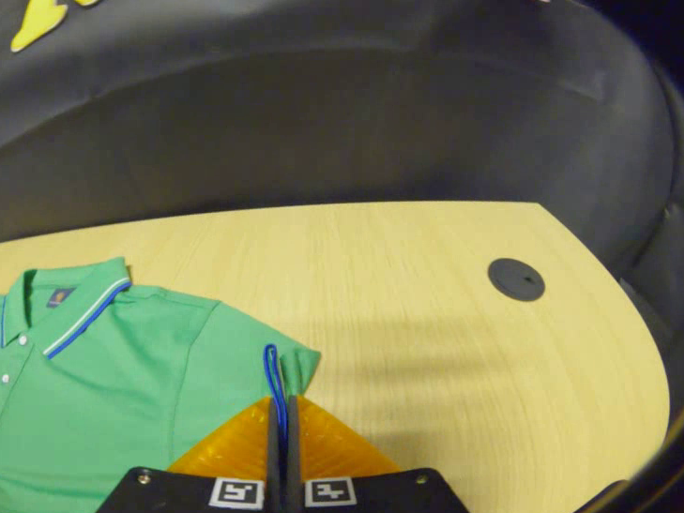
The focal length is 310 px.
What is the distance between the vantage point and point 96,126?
21.9 cm

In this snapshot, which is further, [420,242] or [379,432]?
[420,242]

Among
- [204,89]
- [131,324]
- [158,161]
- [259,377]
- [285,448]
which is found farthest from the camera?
[158,161]

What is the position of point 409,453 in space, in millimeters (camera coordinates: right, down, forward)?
(39, 106, 114)

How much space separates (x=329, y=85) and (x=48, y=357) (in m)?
0.361

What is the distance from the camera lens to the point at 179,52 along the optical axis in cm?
18.7

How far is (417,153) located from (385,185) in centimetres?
5.6

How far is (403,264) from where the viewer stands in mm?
236

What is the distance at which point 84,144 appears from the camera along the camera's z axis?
229 millimetres

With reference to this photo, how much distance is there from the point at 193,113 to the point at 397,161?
217mm

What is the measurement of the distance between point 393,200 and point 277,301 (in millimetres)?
203

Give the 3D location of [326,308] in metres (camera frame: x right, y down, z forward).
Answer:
(-0.009, 0.039, 0.196)

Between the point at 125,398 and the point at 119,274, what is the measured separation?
139 millimetres

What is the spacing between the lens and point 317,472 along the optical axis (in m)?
0.073

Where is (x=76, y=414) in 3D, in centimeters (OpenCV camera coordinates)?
(-15.7, 11.2, 10.3)

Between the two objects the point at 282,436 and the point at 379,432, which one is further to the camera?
the point at 379,432

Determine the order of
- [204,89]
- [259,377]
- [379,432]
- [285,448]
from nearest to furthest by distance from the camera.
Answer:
[285,448]
[379,432]
[259,377]
[204,89]

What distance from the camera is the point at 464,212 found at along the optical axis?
310 mm

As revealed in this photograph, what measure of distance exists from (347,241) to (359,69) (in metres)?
0.185

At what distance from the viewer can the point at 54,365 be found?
5.01 inches

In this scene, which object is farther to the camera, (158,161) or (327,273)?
(158,161)

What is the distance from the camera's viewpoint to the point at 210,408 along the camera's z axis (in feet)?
0.434

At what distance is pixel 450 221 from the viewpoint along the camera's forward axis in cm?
29.2
